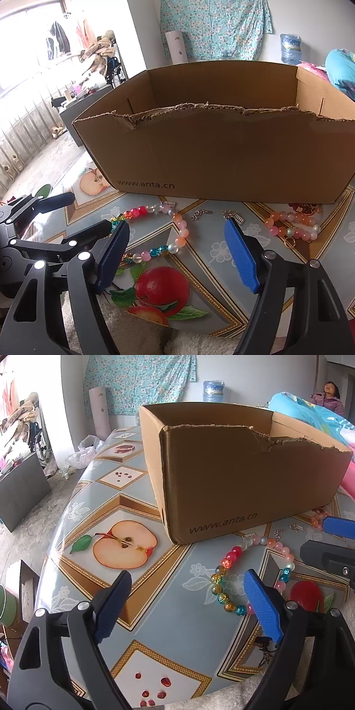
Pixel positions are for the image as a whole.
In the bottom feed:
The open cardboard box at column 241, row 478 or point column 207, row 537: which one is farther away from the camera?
point column 207, row 537
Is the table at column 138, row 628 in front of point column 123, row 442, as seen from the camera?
Yes
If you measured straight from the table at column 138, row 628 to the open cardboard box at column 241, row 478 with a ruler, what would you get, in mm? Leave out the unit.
148
